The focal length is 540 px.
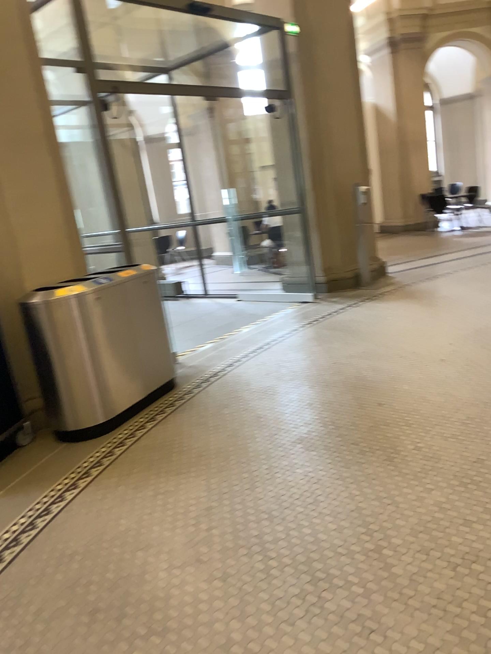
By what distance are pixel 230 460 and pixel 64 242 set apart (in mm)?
2253

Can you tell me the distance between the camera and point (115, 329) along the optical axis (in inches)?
151

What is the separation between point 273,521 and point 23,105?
3.33 metres

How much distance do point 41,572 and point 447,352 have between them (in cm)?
313

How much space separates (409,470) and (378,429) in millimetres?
490

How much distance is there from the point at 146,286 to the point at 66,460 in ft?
4.51

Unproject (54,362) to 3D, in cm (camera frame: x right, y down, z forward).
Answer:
(-124, 24, 350)

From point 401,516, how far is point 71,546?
147 centimetres

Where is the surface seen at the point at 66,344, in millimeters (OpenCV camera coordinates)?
(-1145, 126, 3453)

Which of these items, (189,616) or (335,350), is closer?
(189,616)

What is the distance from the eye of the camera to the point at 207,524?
2.47 meters

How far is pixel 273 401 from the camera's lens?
3.79 m

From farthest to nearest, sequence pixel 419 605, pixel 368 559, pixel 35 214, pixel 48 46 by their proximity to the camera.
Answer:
pixel 48 46, pixel 35 214, pixel 368 559, pixel 419 605

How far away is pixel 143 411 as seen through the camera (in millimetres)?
3945

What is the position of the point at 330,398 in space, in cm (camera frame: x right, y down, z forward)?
(57, 50, 368)

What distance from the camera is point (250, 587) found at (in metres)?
2.03

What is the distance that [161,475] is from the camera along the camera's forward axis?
299 centimetres

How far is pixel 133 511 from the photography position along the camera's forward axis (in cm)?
267

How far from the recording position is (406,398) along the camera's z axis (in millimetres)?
3471

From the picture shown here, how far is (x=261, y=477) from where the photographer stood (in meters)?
2.79

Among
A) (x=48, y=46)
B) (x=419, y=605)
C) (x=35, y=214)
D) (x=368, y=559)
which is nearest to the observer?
(x=419, y=605)

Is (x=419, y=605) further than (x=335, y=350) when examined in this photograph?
No
